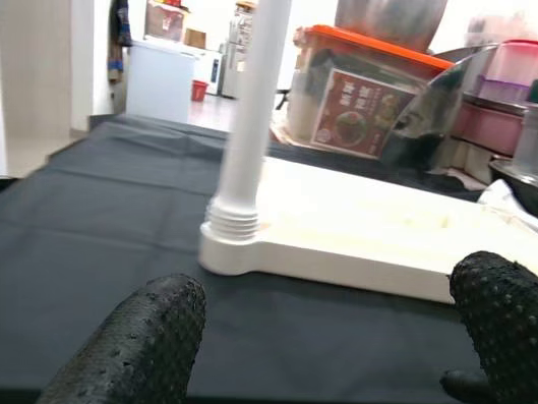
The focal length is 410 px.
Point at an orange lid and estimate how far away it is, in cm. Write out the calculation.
Location: (343, 35)
Endpoints: (311, 27), (451, 65)
Size in the image = sqrt((451 - 311)^2 + (65 - 27)^2) = 145 px
True size ≈ 37.2 cm
Distance = focal length * true size / size in the image = 410 * 37.2 / 145 = 105.2 cm
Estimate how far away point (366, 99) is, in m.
1.057
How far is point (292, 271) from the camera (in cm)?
40.1
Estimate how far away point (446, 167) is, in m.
1.253
